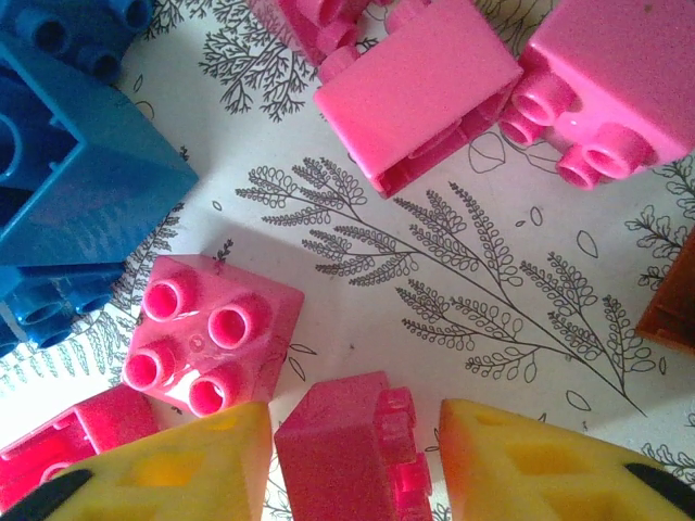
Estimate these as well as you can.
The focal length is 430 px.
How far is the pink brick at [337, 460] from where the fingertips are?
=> 1.9 cm.
